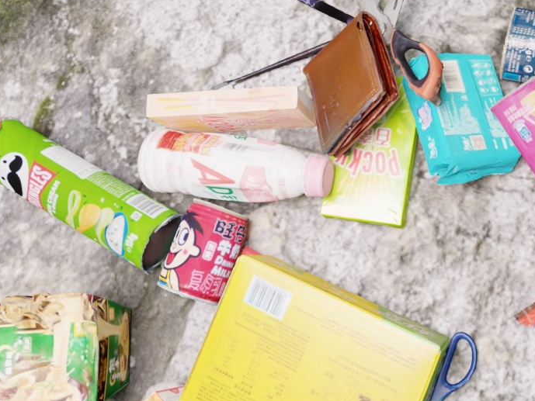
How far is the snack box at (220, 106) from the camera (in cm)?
74.3
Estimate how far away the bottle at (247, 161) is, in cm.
72.9
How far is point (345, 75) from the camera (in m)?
0.685
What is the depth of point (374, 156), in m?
0.727
